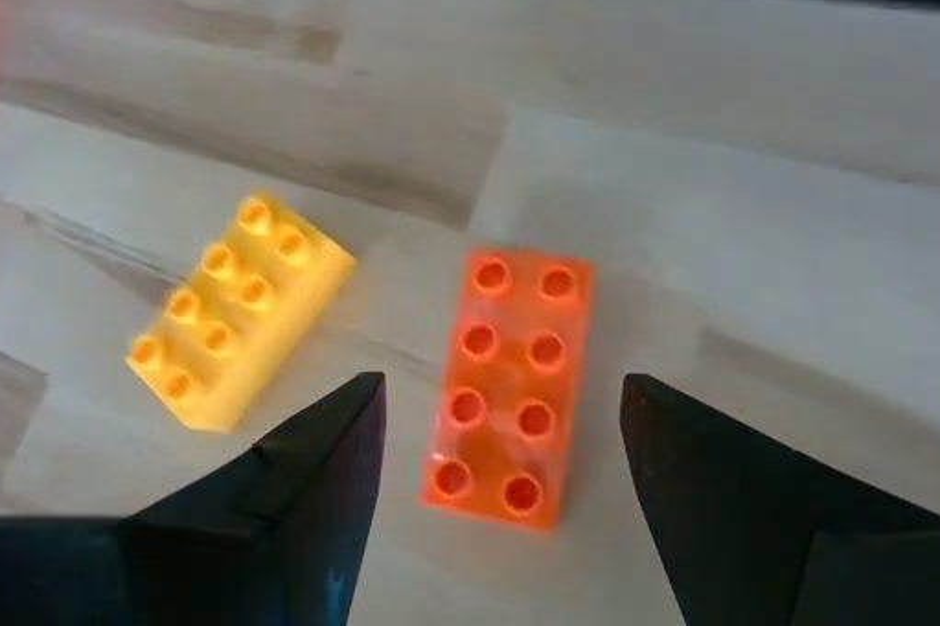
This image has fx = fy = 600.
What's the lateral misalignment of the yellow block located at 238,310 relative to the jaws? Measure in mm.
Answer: 72 millimetres left
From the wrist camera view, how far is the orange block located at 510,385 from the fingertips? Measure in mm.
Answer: ~30 millimetres
